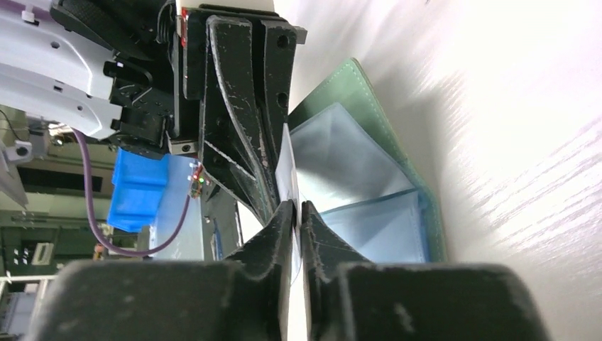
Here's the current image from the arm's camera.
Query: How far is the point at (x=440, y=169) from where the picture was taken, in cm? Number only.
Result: 15.5
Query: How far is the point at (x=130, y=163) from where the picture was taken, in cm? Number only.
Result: 74.1
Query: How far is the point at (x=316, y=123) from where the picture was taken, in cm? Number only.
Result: 20.1
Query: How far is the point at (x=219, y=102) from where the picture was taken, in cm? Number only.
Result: 18.7
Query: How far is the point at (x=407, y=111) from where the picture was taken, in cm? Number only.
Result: 17.9
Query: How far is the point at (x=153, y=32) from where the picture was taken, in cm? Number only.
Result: 21.7
